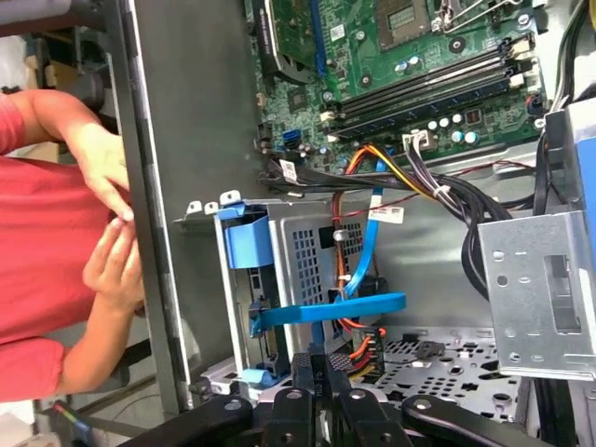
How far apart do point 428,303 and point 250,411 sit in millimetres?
253

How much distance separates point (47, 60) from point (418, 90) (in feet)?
7.199

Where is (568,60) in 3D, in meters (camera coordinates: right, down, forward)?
(0.178, -0.109, 0.239)

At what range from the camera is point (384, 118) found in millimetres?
286

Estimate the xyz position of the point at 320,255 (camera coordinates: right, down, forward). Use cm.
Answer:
(1.8, 2.0, 26.8)

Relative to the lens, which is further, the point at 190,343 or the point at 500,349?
the point at 190,343

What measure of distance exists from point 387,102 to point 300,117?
9.2 cm

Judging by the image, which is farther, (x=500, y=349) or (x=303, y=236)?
(x=303, y=236)

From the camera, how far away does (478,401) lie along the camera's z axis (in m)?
0.206

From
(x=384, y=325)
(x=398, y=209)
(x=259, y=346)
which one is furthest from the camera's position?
(x=384, y=325)

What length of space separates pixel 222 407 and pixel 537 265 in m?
0.121

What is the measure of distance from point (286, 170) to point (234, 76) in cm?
13.9

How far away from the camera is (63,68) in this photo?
1.916 m

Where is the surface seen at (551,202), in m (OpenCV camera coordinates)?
(0.141, -0.014, 0.201)

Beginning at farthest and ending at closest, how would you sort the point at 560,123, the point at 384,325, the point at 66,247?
the point at 66,247 → the point at 384,325 → the point at 560,123

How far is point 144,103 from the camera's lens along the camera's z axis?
25.7 centimetres

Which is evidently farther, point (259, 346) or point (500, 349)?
point (259, 346)

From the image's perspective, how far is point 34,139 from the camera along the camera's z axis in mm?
697

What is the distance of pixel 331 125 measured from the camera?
340 millimetres

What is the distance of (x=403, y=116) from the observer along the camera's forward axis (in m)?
0.287

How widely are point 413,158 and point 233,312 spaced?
0.161 meters

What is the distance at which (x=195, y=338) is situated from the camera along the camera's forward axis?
0.887ft

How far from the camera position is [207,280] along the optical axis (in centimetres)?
29.8
